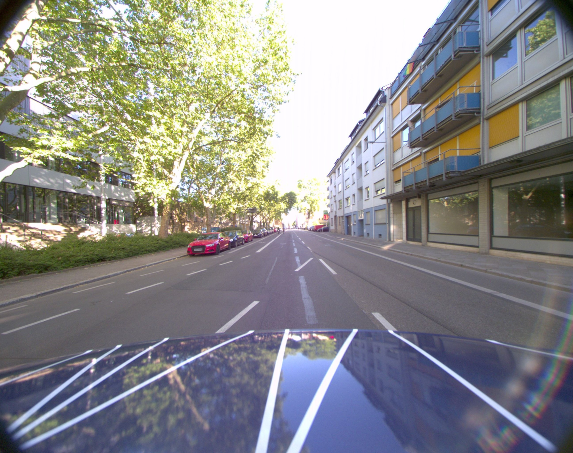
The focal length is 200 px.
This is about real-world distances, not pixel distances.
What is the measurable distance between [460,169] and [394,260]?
4961mm

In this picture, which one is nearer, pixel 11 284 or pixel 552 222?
pixel 11 284

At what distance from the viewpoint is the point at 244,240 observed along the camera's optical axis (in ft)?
65.3

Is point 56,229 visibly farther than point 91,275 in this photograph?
Yes

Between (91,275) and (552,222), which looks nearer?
(91,275)

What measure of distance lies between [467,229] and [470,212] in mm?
1089

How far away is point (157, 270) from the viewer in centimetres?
896

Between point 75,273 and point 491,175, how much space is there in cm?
1770

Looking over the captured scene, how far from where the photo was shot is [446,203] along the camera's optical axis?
12739 millimetres

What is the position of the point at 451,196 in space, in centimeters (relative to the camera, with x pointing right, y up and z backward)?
(891, 178, -1098)

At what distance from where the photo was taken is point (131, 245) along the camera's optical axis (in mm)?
11579

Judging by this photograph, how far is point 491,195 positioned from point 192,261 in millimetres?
14776

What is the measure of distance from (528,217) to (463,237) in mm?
6785

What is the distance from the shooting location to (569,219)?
1455 centimetres

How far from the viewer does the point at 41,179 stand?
17.4 metres

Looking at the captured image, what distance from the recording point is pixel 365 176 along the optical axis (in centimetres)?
2291

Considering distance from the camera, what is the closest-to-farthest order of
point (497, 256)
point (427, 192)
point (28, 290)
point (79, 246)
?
point (28, 290) → point (497, 256) → point (79, 246) → point (427, 192)

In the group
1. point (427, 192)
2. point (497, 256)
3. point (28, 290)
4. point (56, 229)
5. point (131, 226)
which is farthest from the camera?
point (131, 226)

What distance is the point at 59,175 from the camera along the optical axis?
740 inches

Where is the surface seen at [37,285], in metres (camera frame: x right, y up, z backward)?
(-8.00, -1.80, -6.45)

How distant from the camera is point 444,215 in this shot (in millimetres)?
12778

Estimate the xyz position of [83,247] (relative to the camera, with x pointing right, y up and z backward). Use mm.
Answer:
(-9533, -888, -9401)

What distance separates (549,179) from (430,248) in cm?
643
